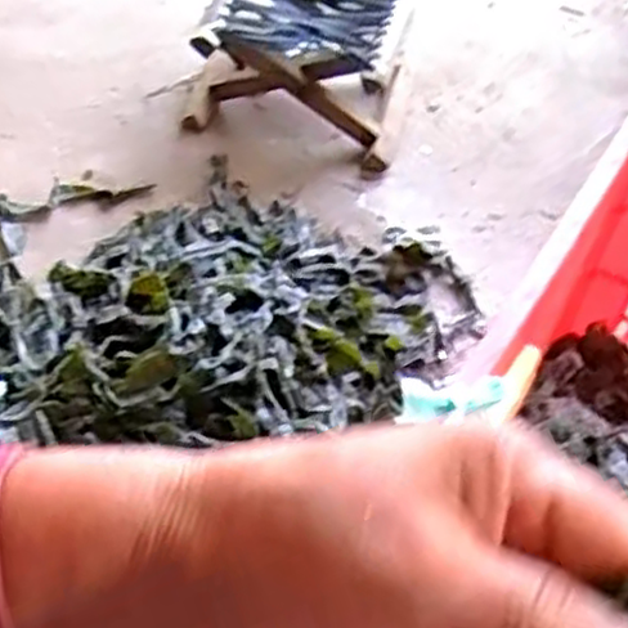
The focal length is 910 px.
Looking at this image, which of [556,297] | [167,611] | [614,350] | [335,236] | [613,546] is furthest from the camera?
[335,236]

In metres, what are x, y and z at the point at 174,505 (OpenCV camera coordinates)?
(-0.033, 0.045, 0.213)

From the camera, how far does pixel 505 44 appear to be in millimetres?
1360

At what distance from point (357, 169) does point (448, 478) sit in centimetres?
93.6

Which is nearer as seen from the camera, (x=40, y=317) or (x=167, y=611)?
(x=167, y=611)

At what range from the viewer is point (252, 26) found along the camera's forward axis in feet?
3.497

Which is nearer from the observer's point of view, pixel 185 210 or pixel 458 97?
pixel 185 210

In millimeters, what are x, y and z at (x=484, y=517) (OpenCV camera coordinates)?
(38, 45, 201)

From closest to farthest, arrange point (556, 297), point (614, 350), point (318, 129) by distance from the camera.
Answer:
point (556, 297)
point (614, 350)
point (318, 129)

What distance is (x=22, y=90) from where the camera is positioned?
44.89 inches

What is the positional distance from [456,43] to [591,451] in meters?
0.822

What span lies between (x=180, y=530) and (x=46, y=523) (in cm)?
3.3

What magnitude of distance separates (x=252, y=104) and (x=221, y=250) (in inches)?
12.27

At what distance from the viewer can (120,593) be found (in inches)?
8.43

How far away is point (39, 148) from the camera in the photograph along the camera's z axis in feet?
3.614

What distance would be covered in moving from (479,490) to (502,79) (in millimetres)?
1168

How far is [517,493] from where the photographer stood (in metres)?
0.202

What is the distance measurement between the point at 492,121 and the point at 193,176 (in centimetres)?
42.5

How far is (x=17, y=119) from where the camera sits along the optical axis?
112.3 cm

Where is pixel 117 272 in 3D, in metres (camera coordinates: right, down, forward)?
(-0.188, -0.040, 0.877)

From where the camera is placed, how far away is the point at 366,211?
1065mm

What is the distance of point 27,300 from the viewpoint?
2.897ft

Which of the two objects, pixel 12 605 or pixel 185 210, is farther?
pixel 185 210
